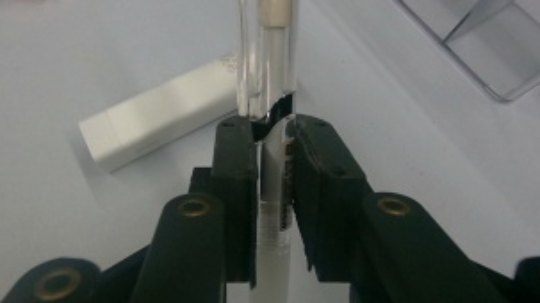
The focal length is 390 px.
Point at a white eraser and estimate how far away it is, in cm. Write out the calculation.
Position in the image: (159, 120)
Edges: (151, 89), (174, 138)
Apparent span = √((174 - 151)² + (138 - 89)²) = 54 px
True span ≈ 2.2 cm
Distance = focal length · true span / apparent span = 390 · 2.2 / 54 = 15.9 cm
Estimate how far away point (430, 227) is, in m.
0.064
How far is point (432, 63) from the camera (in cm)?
19.7
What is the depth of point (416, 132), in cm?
18.1
